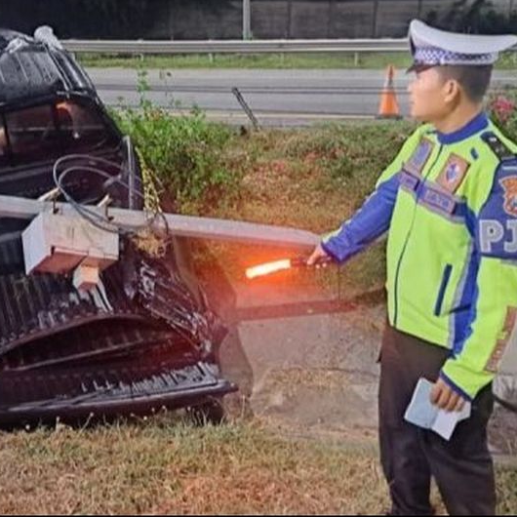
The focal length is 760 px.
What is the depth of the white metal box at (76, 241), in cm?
223.0
